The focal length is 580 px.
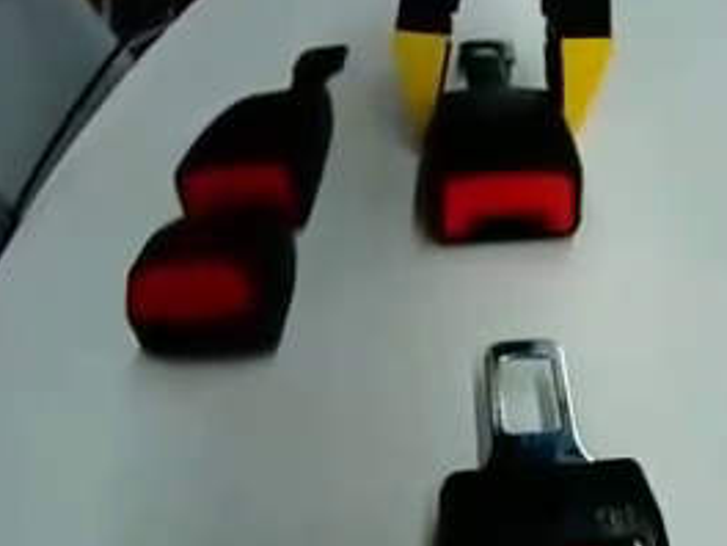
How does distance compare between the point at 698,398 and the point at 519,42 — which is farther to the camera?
the point at 519,42

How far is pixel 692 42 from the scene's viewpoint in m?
0.30

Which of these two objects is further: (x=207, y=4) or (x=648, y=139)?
(x=207, y=4)

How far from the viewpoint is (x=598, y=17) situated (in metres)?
0.20

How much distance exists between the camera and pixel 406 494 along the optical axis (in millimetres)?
145

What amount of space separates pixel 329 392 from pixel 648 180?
14.9 centimetres

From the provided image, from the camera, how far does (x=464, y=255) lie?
199mm

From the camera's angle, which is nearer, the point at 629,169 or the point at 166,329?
the point at 166,329

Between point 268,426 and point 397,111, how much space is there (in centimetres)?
16.5

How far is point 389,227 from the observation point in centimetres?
21.5

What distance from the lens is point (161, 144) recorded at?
0.29 meters

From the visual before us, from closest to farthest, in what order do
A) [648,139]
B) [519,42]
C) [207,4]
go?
[648,139] < [519,42] < [207,4]

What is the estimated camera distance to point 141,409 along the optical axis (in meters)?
0.18

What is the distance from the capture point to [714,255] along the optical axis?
17.9cm

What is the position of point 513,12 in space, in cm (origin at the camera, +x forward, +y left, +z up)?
(34.4, -8.7, 17.0)

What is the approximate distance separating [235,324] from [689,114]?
0.22m

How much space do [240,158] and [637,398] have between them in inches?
6.16

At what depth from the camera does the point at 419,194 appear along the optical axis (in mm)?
225

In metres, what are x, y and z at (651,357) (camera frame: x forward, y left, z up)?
(0.157, -0.085, -0.025)

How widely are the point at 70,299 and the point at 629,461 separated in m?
0.22

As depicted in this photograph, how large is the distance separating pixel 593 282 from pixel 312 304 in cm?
9.4

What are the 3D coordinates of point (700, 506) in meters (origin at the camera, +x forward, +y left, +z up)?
(0.123, -0.084, -0.061)

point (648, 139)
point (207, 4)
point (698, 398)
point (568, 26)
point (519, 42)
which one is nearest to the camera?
point (698, 398)
